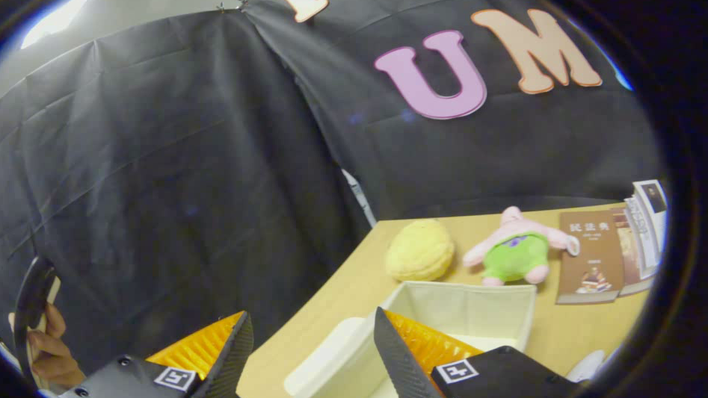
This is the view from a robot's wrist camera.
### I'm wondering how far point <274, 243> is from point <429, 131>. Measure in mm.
660 mm

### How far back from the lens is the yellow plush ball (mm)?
528 mm

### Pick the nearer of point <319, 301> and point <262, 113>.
point <319, 301>

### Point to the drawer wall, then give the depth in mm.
I don't see any drawer wall in this image.

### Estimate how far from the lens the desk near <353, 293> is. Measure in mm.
602 mm

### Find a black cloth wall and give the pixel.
<166, 188>

